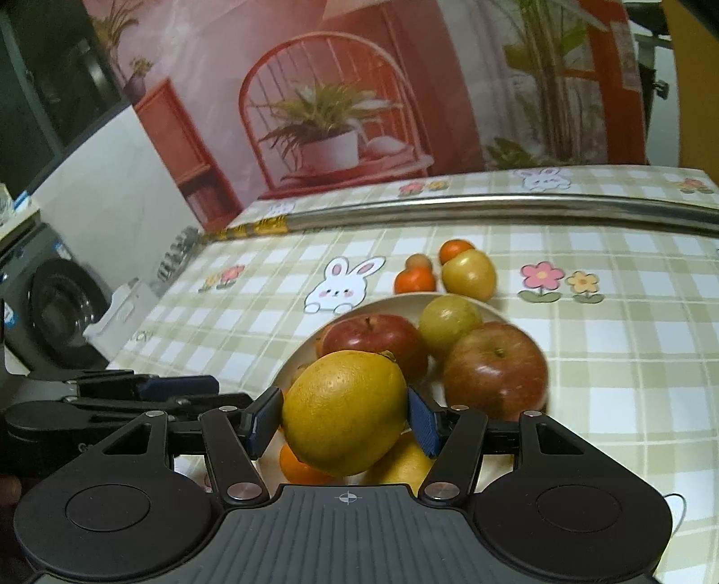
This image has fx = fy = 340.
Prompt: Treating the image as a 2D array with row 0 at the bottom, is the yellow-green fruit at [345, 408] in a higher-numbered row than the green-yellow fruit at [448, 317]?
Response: no

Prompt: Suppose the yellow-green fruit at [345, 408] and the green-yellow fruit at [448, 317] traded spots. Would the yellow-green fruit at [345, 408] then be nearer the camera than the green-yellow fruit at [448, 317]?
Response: no

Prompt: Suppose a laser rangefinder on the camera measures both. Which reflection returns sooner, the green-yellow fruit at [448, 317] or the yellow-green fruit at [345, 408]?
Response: the yellow-green fruit

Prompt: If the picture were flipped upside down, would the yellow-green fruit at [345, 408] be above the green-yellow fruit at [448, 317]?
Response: yes

